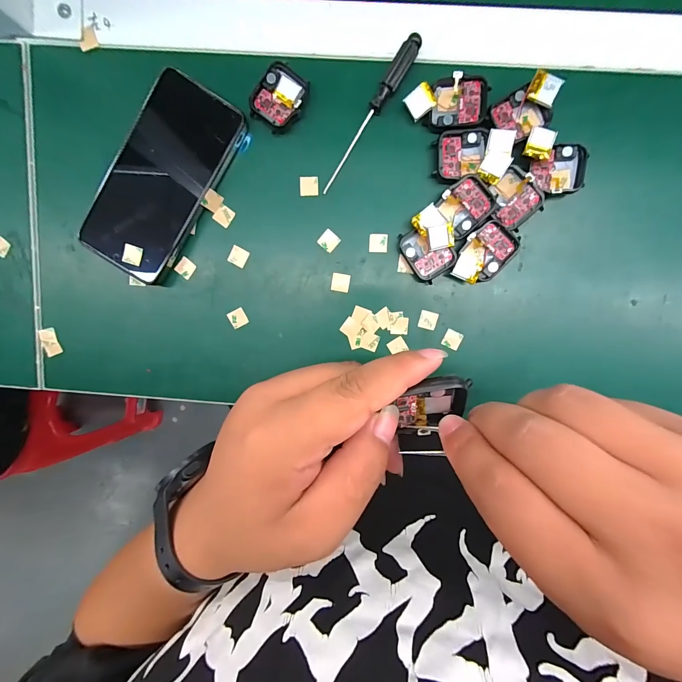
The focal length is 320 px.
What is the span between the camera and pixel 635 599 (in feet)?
0.29

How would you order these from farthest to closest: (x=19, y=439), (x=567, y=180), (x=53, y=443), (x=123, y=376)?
(x=53, y=443)
(x=19, y=439)
(x=123, y=376)
(x=567, y=180)

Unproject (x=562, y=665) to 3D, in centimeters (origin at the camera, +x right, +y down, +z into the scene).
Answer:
(9.9, 14.5, 14.3)

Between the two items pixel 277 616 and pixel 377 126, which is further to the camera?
pixel 377 126

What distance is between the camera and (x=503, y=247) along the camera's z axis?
265 mm

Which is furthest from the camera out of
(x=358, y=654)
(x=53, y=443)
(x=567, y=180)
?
(x=53, y=443)

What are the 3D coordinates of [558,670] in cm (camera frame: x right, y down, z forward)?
(9.6, 14.6, 14.2)

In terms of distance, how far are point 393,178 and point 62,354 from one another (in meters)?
0.34

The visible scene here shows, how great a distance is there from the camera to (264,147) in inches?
10.60

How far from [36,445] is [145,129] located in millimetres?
741

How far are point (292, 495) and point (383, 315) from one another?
185 millimetres

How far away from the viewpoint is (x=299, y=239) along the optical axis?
0.917 feet

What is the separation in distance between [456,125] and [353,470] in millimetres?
270

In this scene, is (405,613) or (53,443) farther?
(53,443)

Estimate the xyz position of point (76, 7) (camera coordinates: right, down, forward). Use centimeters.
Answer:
(-21.6, -27.2, 26.1)

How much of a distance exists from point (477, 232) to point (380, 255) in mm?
81

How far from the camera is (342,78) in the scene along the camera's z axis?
0.26 m

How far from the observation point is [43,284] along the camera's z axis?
295 mm

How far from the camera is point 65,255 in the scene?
0.942 feet

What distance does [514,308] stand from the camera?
0.28 metres

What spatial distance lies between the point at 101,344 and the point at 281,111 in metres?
0.26

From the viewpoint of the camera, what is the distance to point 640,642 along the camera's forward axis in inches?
3.39

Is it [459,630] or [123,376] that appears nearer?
[459,630]
